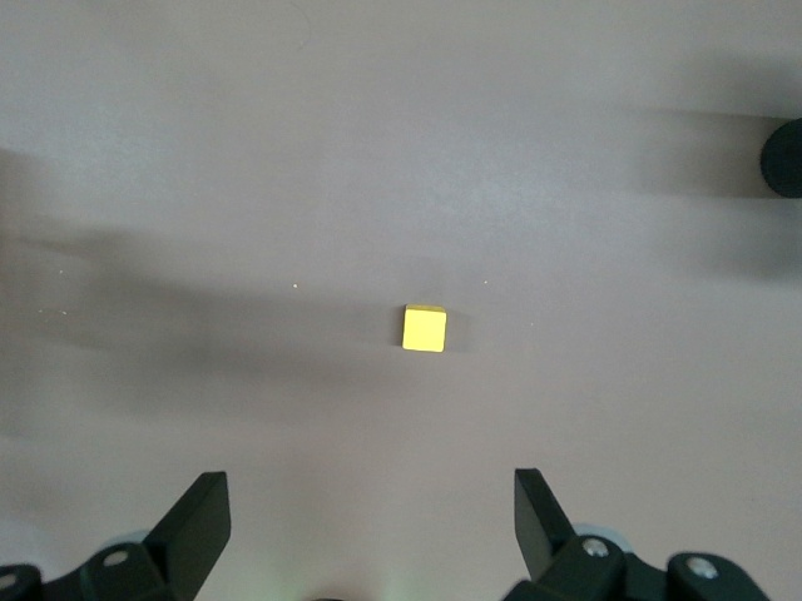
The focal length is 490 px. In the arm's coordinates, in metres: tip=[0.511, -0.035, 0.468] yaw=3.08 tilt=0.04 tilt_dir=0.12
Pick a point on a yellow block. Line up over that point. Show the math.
Yellow block: at (424, 322)
Spot straight below the gripper: (407, 303)
Gap right in the image ≈ 0.020 m
Gap up in the image ≈ -0.018 m
Image right, in the arm's axes = (cos(yaw), sin(yaw)) = (cos(3.08), sin(3.08)) = (-0.998, 0.062)
Image up, in the arm's axes = (-sin(yaw), cos(yaw)) = (-0.062, -0.998)
Move = gap right × image right + gap up × image up = 0.020 × (-0.998, 0.062) + (-0.018) × (-0.062, -0.998) = (-0.019, 0.019) m
Target = tip + move = (0.511, -0.035) + (-0.019, 0.019) = (0.492, -0.016) m
Distance to move = √((-0.019)² + 0.019²) = 0.027 m
Lined up already (within 0.02 m)? 0.027 ≥ 0.02, so no
